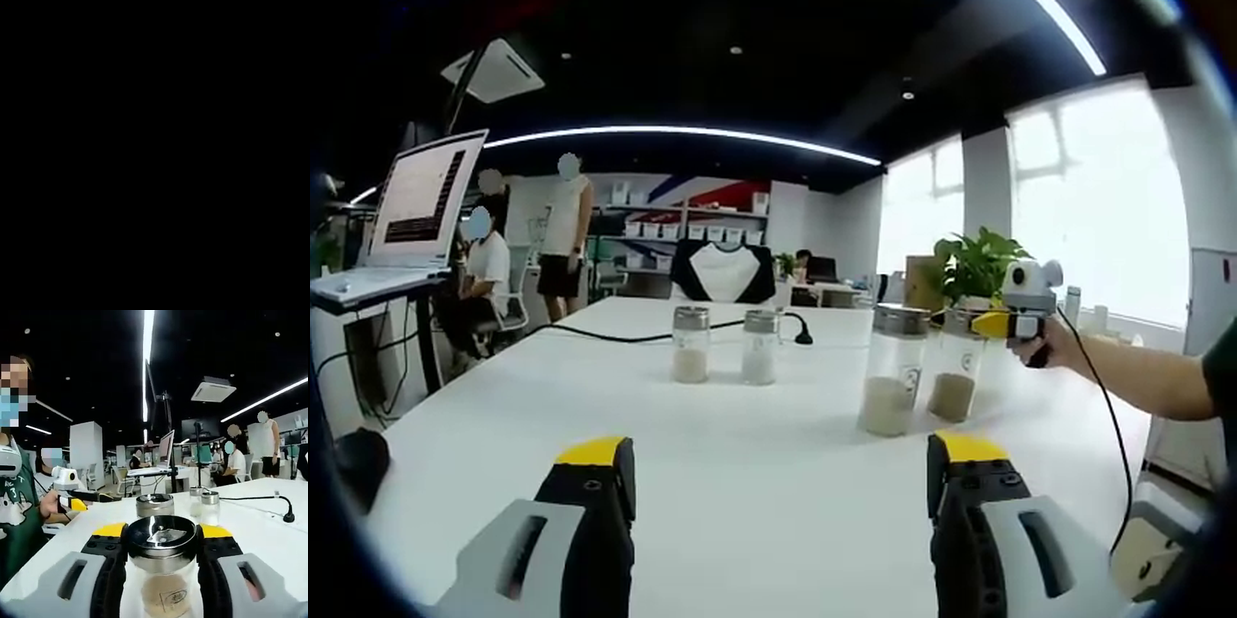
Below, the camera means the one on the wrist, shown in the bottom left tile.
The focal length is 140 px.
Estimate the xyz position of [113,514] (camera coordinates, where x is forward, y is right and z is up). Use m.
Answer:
(0.433, -0.140, -0.175)

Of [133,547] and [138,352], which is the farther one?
[138,352]

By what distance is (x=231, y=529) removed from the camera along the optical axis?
0.260 metres

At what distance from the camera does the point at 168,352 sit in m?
1.707

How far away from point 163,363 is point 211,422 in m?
1.414

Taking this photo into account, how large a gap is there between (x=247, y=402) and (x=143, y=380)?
3.343 metres

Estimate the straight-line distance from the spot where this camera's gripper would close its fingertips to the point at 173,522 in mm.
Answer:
21

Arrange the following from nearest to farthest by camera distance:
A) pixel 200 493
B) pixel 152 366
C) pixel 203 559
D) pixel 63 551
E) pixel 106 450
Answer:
pixel 203 559 → pixel 63 551 → pixel 200 493 → pixel 152 366 → pixel 106 450

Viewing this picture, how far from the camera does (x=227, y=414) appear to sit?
407.3 centimetres

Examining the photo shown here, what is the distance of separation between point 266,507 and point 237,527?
0.178 m

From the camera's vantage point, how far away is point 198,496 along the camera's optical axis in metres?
0.370

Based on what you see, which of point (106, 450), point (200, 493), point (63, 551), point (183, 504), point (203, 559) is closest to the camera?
point (203, 559)

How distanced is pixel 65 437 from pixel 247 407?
653.7 centimetres

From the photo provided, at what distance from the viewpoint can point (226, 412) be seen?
4.082 meters

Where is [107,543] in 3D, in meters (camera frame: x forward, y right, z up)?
(0.071, -0.030, -0.049)

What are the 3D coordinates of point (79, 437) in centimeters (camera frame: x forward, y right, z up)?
(358.9, -222.1, 76.9)

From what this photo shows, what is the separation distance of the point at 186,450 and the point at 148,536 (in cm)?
485.8

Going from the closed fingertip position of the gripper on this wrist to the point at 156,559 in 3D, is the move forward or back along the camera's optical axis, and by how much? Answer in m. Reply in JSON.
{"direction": "back", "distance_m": 0.054}

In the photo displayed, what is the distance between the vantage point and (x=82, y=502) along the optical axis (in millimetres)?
277

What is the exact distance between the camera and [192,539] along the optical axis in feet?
0.258

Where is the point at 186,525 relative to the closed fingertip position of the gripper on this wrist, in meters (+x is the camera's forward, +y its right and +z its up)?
(-0.029, 0.007, 0.007)

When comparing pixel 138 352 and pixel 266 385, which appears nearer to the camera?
pixel 138 352

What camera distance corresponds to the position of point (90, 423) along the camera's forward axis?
365.9cm

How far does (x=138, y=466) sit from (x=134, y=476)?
2722 millimetres

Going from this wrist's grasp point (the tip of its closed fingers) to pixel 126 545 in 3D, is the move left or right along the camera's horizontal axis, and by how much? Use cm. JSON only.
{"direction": "left", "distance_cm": 3.9}

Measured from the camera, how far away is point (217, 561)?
0.163 ft
